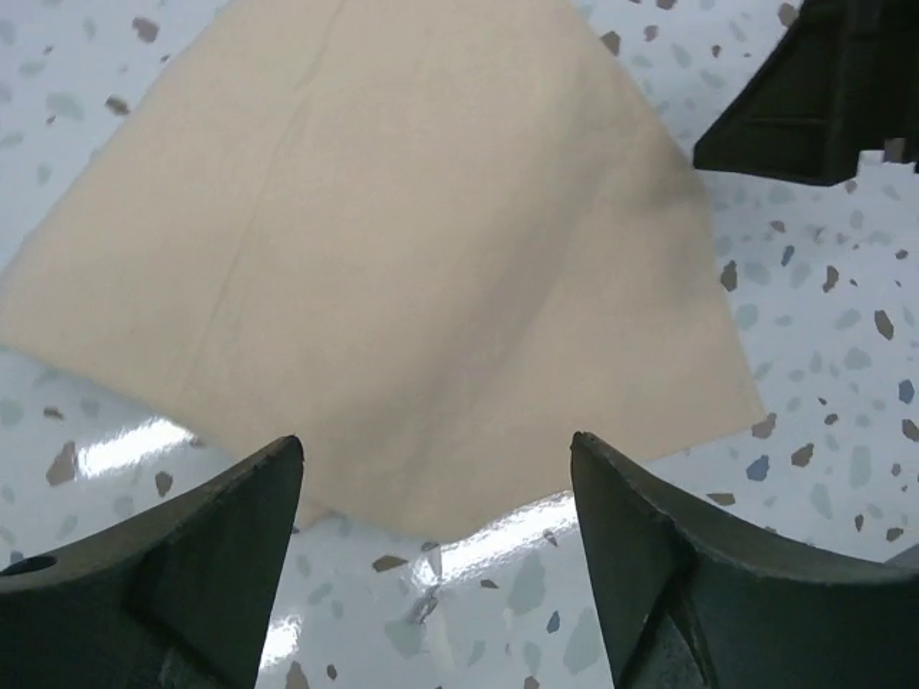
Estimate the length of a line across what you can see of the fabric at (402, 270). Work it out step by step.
Actual span ≈ 40.2 cm
Edges: (9, 270), (714, 270)
Apparent span = 714 - 9 = 705 px
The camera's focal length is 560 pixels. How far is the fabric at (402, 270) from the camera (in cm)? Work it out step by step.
Distance from the camera = focal length × actual span / apparent span = 560 × 40.2 / 705 = 31.9 cm
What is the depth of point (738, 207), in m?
0.36
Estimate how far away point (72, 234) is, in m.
0.30
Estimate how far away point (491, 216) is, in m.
0.33
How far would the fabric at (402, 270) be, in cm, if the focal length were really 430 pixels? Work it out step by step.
Distance from the camera = focal length × actual span / apparent span = 430 × 40.2 / 705 = 24.5 cm
